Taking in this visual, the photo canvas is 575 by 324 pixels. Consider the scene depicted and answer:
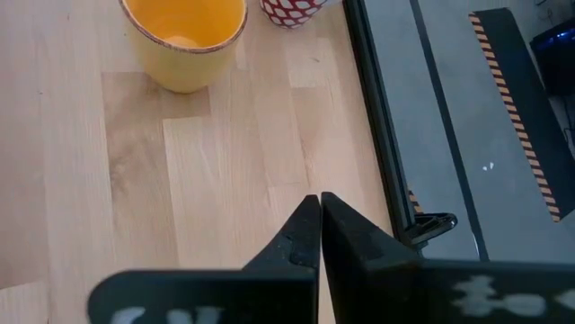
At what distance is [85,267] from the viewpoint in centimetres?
23.0

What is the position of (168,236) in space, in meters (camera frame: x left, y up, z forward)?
(0.103, -0.066, 0.257)

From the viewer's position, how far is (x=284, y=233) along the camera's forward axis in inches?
2.91

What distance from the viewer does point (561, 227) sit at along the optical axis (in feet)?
5.962

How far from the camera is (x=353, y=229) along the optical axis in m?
0.075

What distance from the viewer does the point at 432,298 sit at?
36mm

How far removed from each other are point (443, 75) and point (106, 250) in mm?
1889

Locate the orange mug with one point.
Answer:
[183, 40]

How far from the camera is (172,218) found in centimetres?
26.1

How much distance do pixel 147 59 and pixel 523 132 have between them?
2.314m

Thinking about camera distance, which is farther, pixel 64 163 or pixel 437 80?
pixel 437 80

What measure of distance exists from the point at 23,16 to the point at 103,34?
0.191ft

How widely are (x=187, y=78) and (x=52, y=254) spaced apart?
0.563ft

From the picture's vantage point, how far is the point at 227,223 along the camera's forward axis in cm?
27.9

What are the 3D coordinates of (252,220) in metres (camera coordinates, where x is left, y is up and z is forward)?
(0.033, -0.058, 0.288)

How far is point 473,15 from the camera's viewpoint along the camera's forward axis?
1925mm

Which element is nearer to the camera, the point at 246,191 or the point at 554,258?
the point at 246,191
